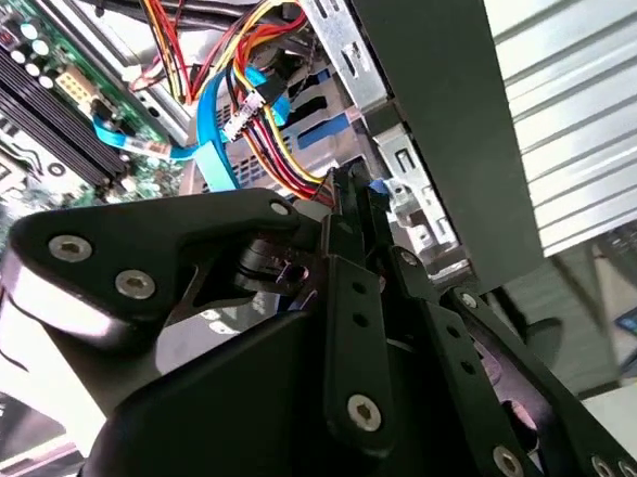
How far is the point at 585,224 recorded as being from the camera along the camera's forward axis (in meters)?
0.473

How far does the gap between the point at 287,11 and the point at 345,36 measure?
0.098 meters

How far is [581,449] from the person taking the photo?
0.269 ft

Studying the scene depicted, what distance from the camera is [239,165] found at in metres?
0.236

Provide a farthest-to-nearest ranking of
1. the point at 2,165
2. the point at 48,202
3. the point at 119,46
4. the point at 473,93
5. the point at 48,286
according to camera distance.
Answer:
the point at 48,202
the point at 2,165
the point at 119,46
the point at 473,93
the point at 48,286

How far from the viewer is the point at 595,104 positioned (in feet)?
1.196

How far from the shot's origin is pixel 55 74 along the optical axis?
0.265 metres

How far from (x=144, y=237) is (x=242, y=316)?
0.186m

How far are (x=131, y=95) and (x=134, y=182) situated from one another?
6.1cm

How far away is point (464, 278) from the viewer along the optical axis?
22.4cm

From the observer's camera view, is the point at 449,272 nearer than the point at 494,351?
No

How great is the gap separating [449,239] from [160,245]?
6.15 inches

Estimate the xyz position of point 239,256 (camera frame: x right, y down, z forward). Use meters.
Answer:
(-0.019, 0.004, 0.106)

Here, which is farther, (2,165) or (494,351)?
(2,165)

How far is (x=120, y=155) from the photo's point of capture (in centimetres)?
30.6

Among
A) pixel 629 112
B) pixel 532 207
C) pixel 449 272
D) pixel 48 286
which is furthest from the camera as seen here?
pixel 629 112

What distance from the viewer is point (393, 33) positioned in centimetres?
12.9

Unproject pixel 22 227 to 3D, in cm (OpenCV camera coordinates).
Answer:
(-4.7, -0.2, 6.8)

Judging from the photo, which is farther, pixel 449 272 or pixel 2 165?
pixel 2 165

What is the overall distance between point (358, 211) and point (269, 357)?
0.259 ft

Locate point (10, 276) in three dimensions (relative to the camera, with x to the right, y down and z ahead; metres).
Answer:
(-0.047, 0.006, 0.066)

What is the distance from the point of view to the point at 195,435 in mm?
57

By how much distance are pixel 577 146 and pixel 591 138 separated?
14 mm
